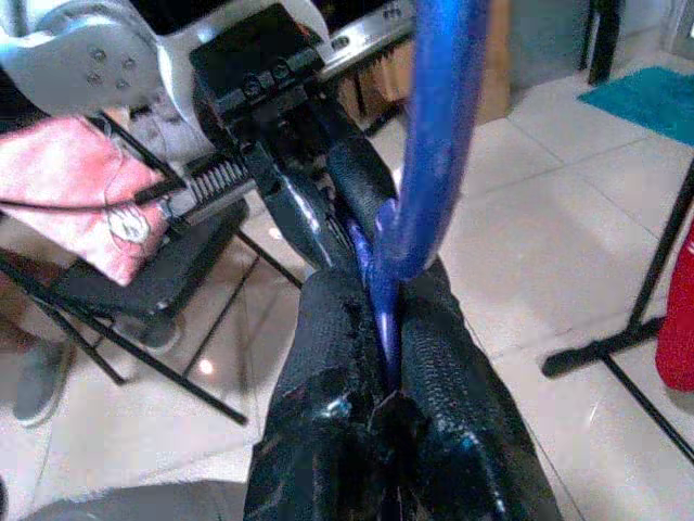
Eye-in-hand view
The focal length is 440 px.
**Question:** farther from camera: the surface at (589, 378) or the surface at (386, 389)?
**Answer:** the surface at (589, 378)

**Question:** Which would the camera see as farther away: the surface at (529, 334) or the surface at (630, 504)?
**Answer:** the surface at (529, 334)

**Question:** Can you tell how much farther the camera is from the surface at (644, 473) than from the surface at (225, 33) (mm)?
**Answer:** ~635 millimetres

